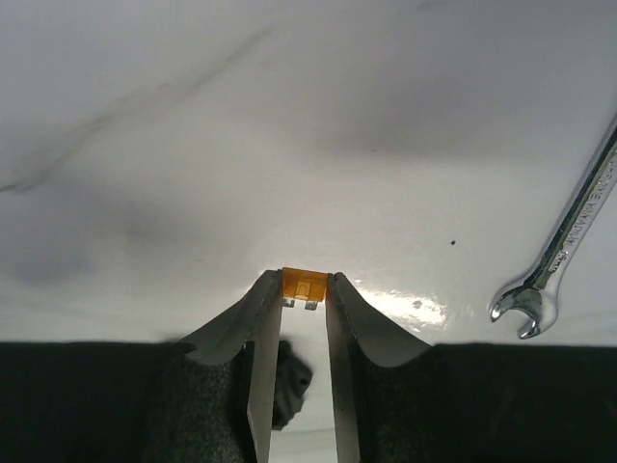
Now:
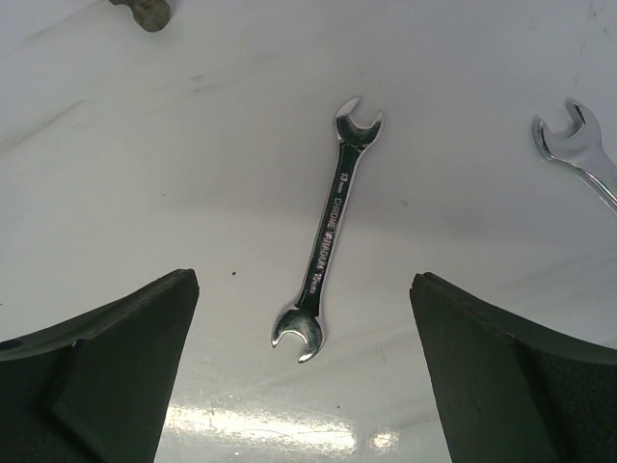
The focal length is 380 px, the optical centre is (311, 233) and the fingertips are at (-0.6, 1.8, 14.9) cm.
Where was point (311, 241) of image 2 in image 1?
[556, 212]
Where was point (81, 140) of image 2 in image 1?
[267, 81]
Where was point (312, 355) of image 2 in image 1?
[538, 332]
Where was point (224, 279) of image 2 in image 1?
[439, 247]
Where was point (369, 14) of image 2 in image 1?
out of view
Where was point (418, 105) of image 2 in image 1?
out of view
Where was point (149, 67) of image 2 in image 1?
out of view
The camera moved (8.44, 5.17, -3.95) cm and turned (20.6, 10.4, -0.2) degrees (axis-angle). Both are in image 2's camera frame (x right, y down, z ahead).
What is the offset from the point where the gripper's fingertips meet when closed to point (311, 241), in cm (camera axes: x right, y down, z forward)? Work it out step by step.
Same point in image 1: (556, 212)
Lens distortion: small
Corrected for the turn = (556, 212) rotated by (-20.6, -10.4, 0.2) degrees = (475, 349)
Parallax in x = 475 - 311 = 164 px
Pixels from centre = 475 - 311 = 164 px
Depth = (focal length * move right - pixels from centre * move ahead) / parallax = (380 * 8.44 - 164 * (-3.95)) / 164 = (3207.2 - (-647.8)) / 164 = 3855 / 164 = 23.5 cm
Right of the camera = (x - centre x) * depth / focal length = (311 - 311) * 23.5 / 380 = 0.0 cm
Down from the camera = (y - centre y) * depth / focal length = (241 - 233) * 23.5 / 380 = 0.5 cm
Offset = (right, down, depth) - fingertips = (0.0, 0.5, 23.5) - (-0.6, 1.8, 14.9) = (0.6, -1.3, 8.6) cm
Would closing now pinch that exact spot? no
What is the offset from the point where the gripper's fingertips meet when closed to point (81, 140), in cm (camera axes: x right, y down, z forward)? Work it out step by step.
Same point in image 1: (267, 81)
Lens distortion: small
Corrected for the turn = (267, 81) rotated by (-20.6, -10.4, 0.2) degrees = (200, 222)
Parallax in x = 200 - 81 = 119 px
Pixels from centre = 200 - 311 = -111 px
Depth = (focal length * move right - pixels from centre * move ahead) / parallax = (380 * 8.44 - (-111) * (-3.95)) / 119 = (3207.2 - 438.45) / 119 = 2768.75 / 119 = 23.3 cm
Right of the camera ≈ -14.3 cm
Down from the camera ≈ -5.8 cm
Offset = (right, down, depth) - fingertips = (-14.3, -5.8, 23.3) - (-0.6, 1.8, 14.9) = (-13.7, -7.6, 8.4) cm
Would closing now pinch that exact spot? no
